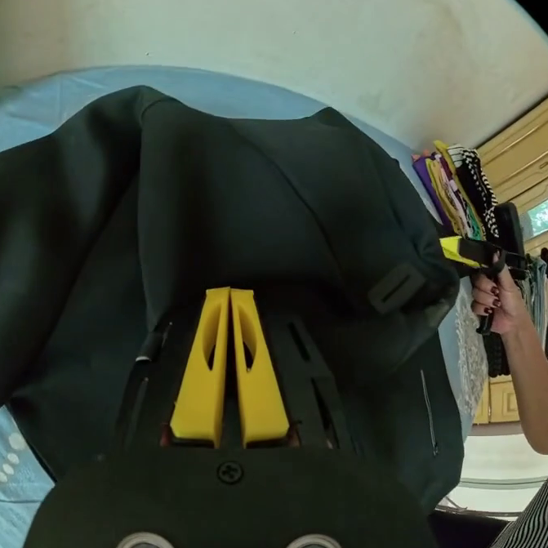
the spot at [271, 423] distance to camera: 2.4 inches
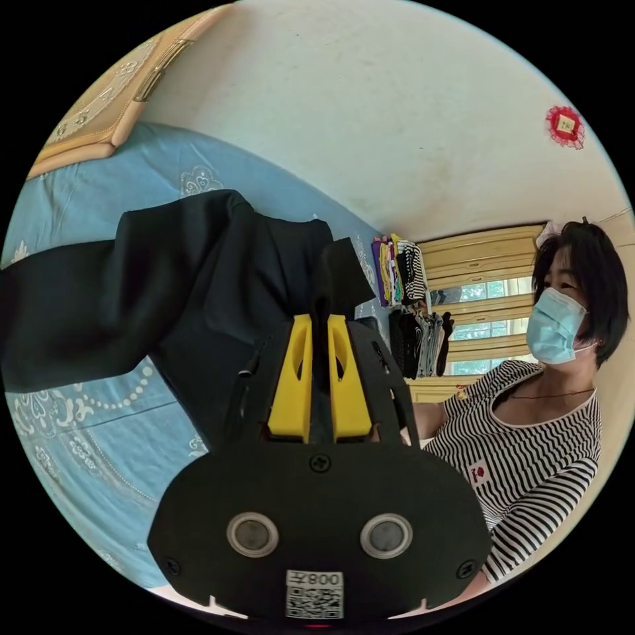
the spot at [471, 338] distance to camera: 65.6 inches
